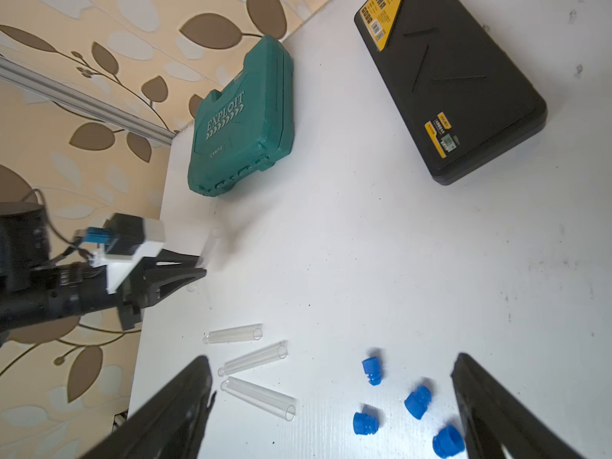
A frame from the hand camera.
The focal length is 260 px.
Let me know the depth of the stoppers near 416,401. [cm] 20.9
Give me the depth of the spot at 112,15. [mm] 460
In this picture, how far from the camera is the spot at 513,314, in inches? 7.2
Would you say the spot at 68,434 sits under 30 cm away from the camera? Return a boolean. False
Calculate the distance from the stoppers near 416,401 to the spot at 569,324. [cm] 12.2
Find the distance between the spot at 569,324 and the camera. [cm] 16.1
